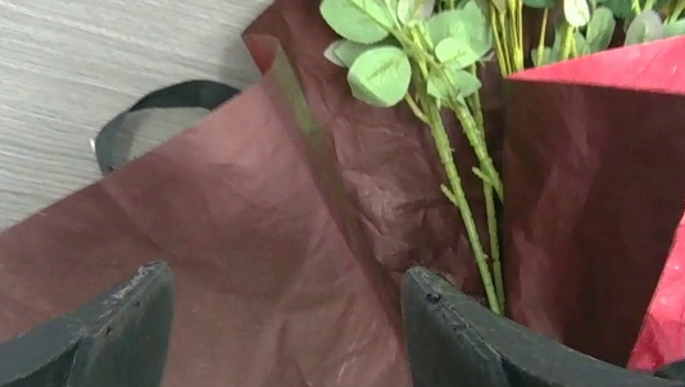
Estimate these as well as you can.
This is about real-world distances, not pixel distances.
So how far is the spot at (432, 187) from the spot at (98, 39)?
The distance from the spot at (432, 187) to the spot at (98, 39) is 0.211 metres.
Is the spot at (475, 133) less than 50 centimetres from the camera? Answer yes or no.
yes
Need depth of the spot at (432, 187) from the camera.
In camera coordinates, the spot at (432, 187) has a depth of 0.345 metres.
